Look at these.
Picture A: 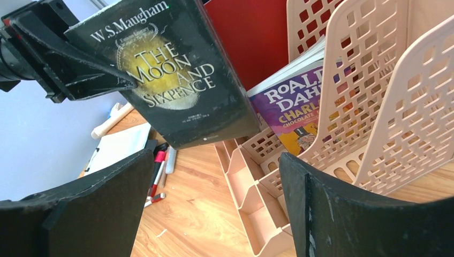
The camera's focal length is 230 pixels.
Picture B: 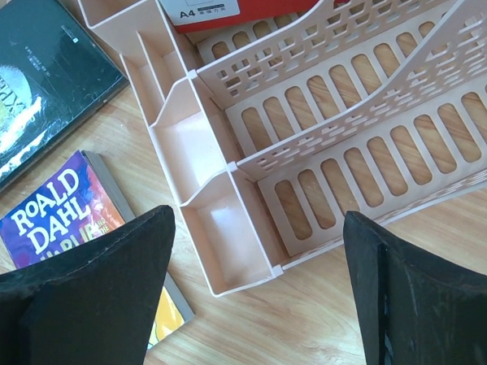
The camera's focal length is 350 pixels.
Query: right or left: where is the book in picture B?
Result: left
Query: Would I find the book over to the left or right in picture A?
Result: left
